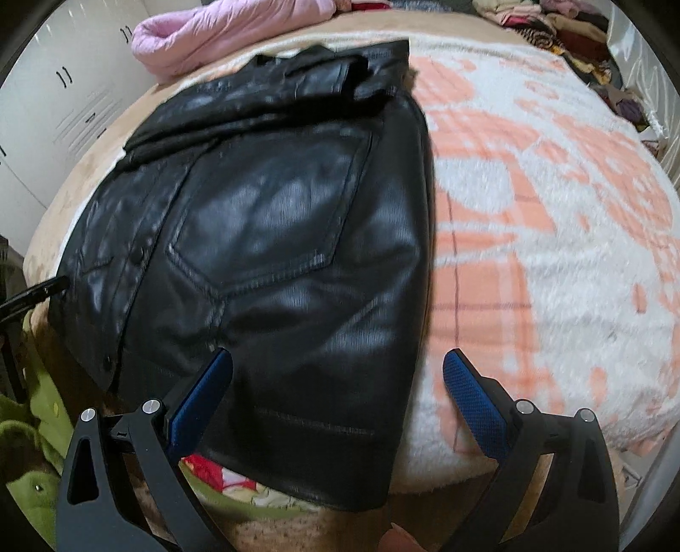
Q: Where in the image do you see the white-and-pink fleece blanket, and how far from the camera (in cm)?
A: 552,212, 13.7 cm
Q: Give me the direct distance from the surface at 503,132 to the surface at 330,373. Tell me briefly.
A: Best guess: 25.0 cm.
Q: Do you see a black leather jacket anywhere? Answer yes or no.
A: Yes
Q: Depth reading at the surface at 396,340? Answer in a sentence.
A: It's 11.3 cm away.
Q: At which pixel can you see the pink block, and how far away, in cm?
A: I can't answer that: there isn't a pink block in the photo.
